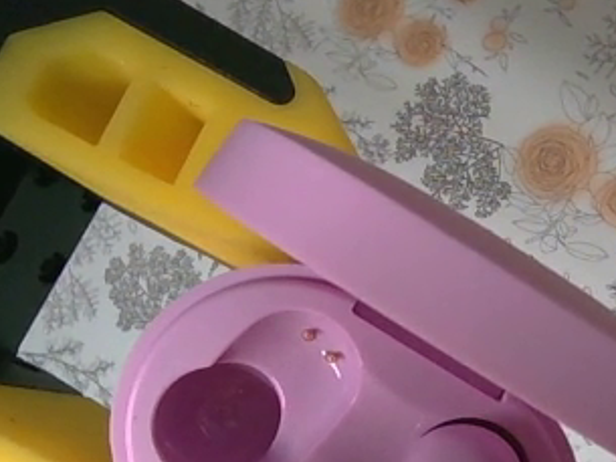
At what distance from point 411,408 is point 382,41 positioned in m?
0.383

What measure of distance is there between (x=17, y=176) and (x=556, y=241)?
289 mm

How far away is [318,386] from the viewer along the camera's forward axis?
0.319 feet

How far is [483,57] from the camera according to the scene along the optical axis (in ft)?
1.381

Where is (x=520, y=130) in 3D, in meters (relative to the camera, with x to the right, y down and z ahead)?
(0.109, -0.052, 0.401)

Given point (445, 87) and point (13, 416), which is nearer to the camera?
point (13, 416)

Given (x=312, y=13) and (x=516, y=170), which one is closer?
(x=516, y=170)

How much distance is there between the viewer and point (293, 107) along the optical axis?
10.5cm

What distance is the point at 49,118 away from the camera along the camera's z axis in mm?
104

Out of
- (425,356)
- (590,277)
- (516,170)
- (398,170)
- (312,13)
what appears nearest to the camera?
(425,356)

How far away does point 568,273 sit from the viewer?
0.371m

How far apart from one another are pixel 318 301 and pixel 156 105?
0.033 meters

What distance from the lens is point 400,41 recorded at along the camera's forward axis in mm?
446

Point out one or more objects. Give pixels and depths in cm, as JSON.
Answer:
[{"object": "pink charging case", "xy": [194, 335], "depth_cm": 9.4}]

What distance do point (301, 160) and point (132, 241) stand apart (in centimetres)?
44.0

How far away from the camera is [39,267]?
6.10 inches

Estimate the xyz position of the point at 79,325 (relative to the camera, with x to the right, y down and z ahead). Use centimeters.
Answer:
(-13.3, 5.7, 49.2)

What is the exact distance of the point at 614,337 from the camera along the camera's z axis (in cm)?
5.8
